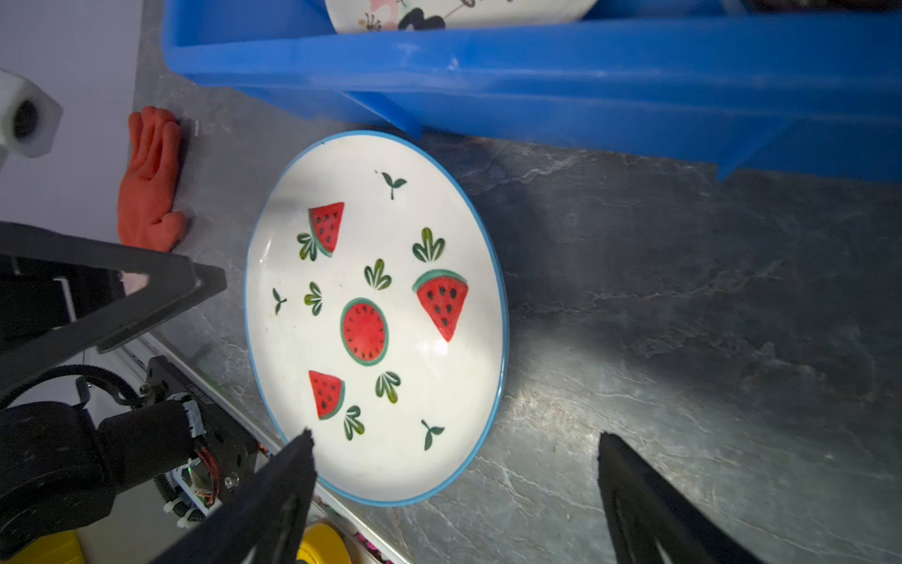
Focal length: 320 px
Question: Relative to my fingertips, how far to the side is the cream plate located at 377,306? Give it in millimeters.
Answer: 46 millimeters to the left, more or less.

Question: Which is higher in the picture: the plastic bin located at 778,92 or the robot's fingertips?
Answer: The plastic bin located at 778,92 is higher in the picture.

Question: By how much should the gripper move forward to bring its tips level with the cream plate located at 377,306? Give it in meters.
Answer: Something like 0.102 meters.

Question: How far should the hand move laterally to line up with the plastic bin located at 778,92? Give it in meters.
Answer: Maybe 0.062 meters to the right.

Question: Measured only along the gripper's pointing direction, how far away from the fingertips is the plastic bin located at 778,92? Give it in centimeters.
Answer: About 0.5 centimeters along the axis.

